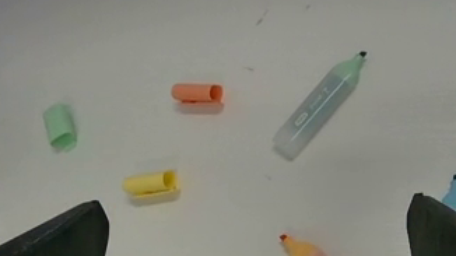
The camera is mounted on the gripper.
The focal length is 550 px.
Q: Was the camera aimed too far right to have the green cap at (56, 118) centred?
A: Yes.
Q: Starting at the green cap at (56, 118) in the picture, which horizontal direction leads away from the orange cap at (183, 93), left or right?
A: Left.
